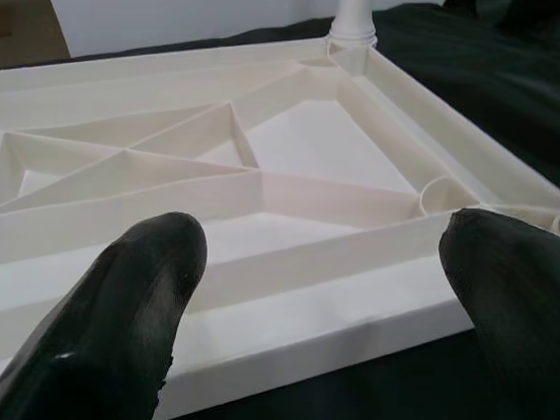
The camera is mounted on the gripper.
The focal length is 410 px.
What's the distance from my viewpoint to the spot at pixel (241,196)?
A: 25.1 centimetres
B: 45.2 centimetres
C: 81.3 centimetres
A
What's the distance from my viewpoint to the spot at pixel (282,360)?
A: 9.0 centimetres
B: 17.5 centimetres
B
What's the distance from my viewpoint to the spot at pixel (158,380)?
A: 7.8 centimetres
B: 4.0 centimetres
A
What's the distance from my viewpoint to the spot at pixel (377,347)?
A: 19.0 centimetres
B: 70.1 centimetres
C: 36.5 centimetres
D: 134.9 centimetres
A
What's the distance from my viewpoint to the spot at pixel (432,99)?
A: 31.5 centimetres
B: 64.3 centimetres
A
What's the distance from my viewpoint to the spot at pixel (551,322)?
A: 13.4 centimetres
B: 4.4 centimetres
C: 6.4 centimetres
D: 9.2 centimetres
C
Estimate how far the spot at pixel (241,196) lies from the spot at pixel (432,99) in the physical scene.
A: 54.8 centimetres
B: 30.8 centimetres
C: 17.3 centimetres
C
